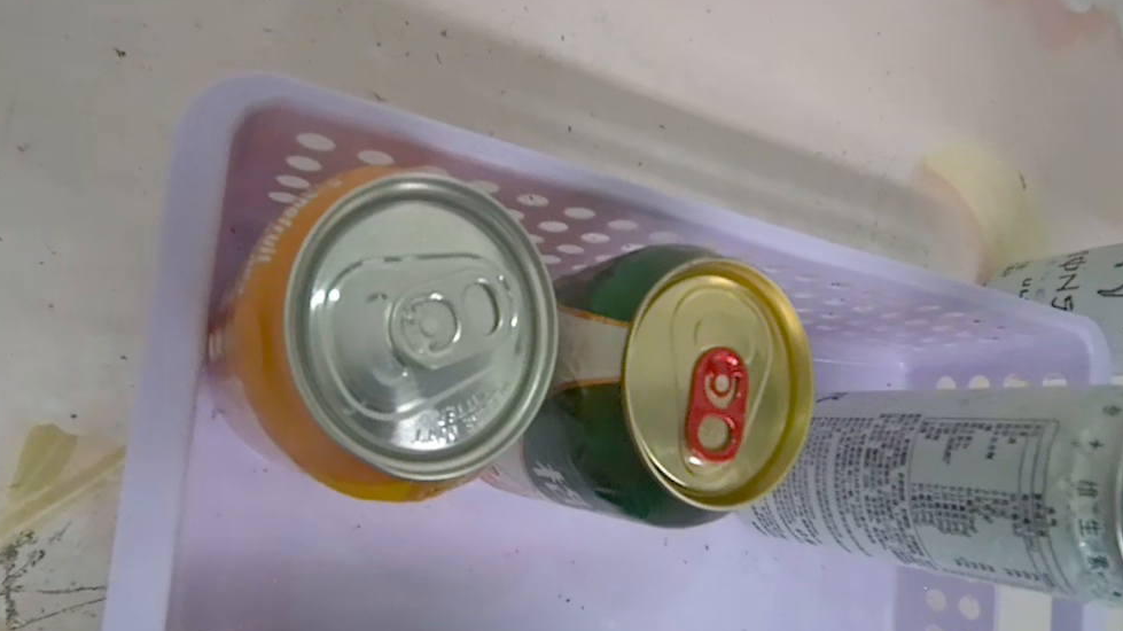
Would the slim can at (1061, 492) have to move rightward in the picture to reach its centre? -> No.
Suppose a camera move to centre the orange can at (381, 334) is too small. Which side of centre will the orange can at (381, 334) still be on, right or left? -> Left.
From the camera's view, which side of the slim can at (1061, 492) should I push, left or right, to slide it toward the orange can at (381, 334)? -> Right.
